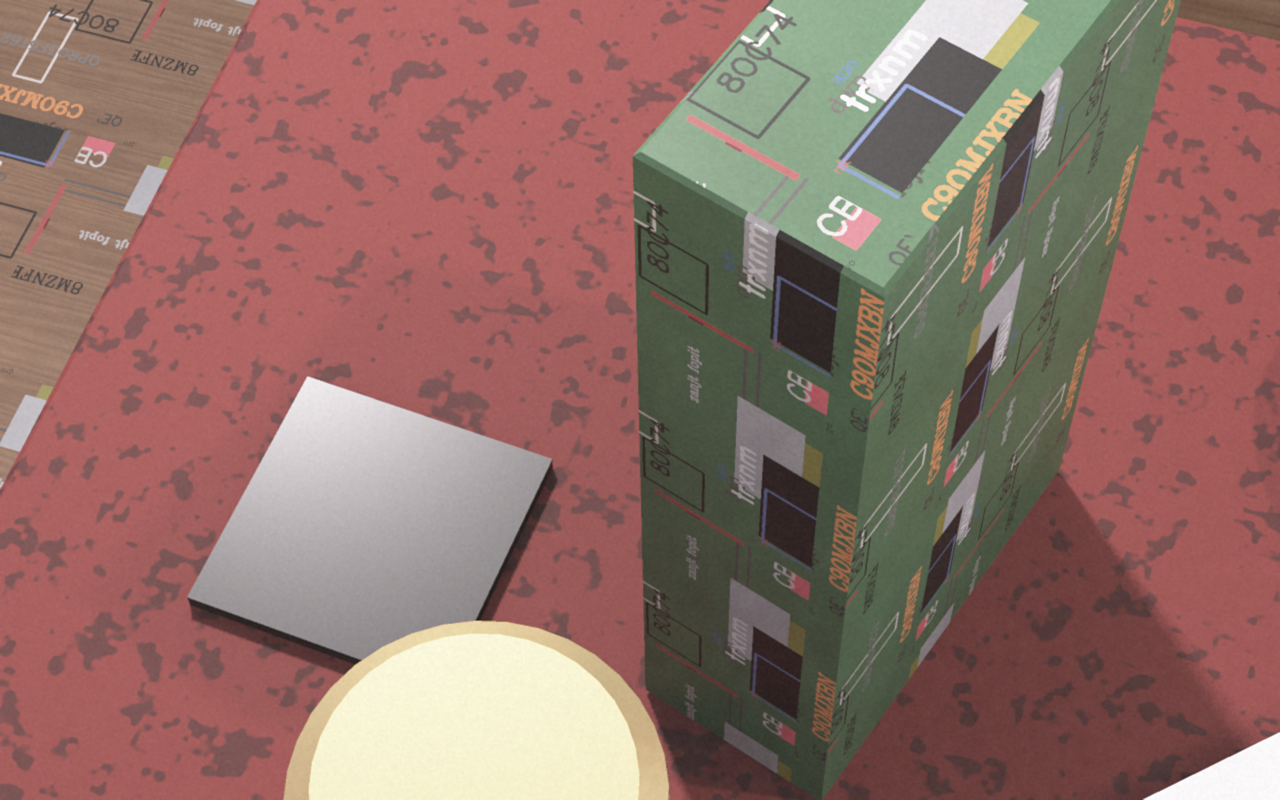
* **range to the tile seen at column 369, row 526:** 51.2 cm
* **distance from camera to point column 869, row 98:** 35.2 cm
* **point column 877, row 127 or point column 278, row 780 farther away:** point column 278, row 780
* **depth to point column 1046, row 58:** 35.5 cm
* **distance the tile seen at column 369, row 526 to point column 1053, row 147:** 19.2 cm
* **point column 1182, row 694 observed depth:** 49.4 cm
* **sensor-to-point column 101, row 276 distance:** 156.5 cm
